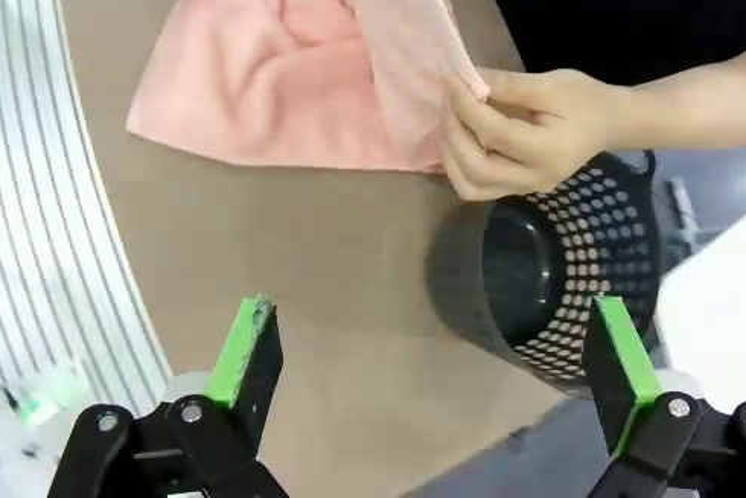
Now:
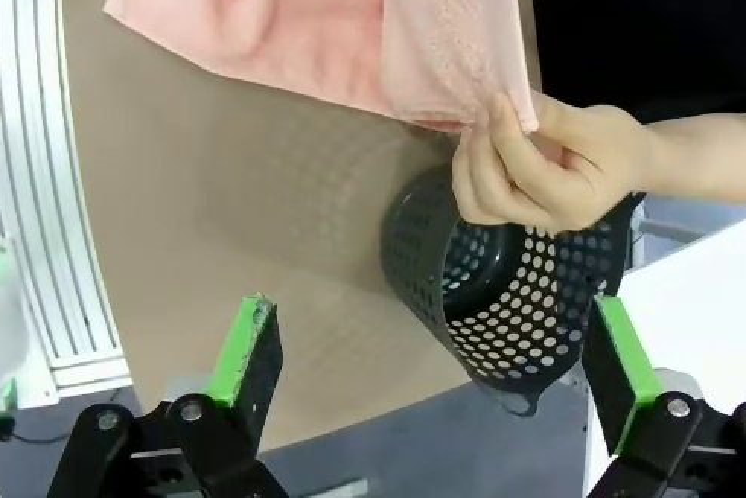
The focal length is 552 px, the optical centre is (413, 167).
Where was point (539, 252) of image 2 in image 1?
[581, 259]
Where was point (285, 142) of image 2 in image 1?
[317, 213]
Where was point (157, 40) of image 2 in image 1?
[181, 146]
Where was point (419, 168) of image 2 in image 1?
[445, 209]
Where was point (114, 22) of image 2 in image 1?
[139, 138]
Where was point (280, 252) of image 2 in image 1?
[336, 316]
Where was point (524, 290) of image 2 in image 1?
[577, 299]
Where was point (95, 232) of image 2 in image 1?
[158, 330]
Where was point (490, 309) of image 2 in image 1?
[550, 327]
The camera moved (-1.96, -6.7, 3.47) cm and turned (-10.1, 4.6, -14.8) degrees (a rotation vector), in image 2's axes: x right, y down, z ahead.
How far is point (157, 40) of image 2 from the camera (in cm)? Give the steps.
Same point in image 1: (181, 146)
Lens distortion: too large to triangulate
Depth by eye ≈ 52.8 cm
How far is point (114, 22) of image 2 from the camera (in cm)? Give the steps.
Same point in image 1: (139, 138)
Lens distortion: too large to triangulate
Depth by eye ≈ 50.7 cm
